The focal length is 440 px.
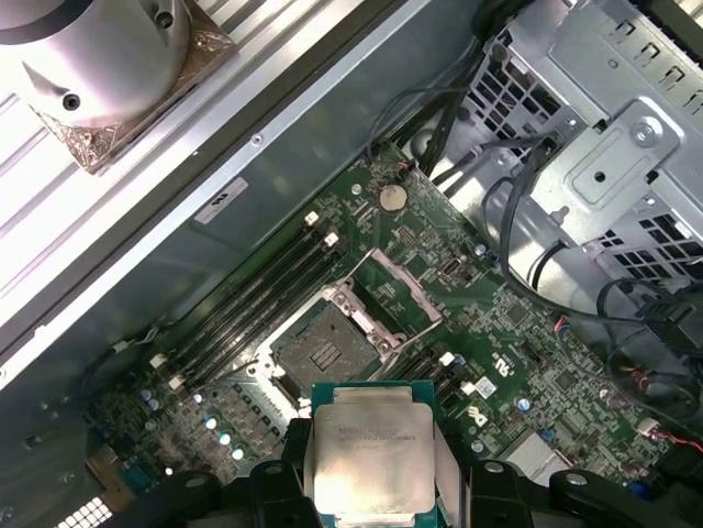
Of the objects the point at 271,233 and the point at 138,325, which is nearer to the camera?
the point at 138,325

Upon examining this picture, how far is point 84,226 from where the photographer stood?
344 mm

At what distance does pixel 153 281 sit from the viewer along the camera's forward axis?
233mm

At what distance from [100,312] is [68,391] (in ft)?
0.271

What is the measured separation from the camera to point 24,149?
0.350 meters

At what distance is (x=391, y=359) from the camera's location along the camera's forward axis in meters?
0.311

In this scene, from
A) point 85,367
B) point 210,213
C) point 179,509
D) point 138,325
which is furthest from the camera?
point 138,325

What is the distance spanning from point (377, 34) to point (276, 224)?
0.543 ft

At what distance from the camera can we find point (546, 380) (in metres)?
0.311

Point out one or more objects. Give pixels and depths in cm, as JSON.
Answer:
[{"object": "cpu cover", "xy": [397, 288], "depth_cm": 31.7}]

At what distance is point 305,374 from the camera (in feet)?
1.022

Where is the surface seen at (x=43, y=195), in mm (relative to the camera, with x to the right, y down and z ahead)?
(-246, -59, 347)

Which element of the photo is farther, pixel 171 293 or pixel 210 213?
pixel 171 293

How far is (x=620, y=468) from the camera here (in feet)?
0.998

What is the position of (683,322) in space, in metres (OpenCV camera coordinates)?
(0.186, 0.030, 0.239)

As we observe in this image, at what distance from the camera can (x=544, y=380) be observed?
1.019 ft

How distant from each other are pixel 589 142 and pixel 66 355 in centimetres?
30.5

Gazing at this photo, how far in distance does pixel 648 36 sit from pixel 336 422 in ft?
0.881
